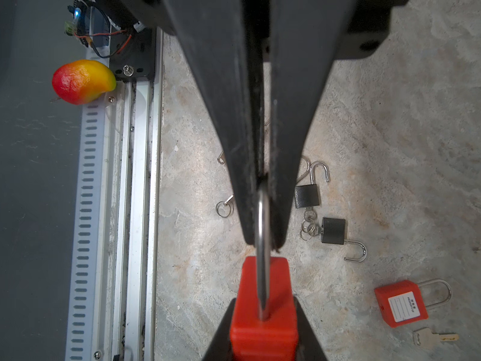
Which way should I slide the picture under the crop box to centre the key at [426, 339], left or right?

left

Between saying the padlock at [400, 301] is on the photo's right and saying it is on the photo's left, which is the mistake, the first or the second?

the second

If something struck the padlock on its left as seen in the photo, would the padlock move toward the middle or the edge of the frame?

the edge

